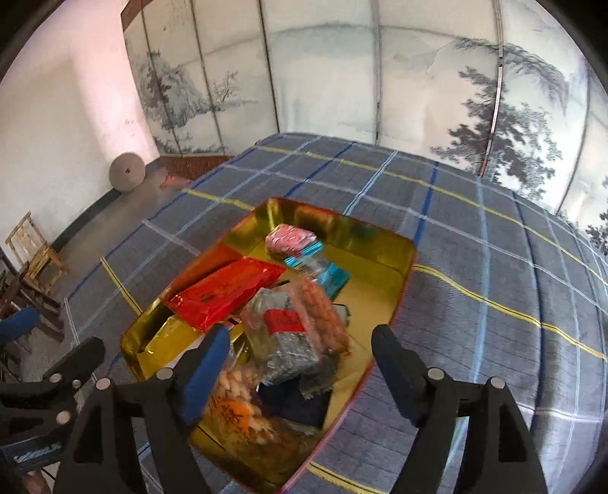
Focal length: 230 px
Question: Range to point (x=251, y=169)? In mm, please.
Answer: Approx. 452mm.

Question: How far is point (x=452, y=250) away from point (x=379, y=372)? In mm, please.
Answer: Approx. 188mm.

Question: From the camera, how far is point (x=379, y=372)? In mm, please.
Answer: Approx. 170mm.

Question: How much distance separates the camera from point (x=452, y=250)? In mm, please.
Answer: Approx. 253mm.

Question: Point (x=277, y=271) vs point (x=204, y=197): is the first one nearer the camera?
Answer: Yes.

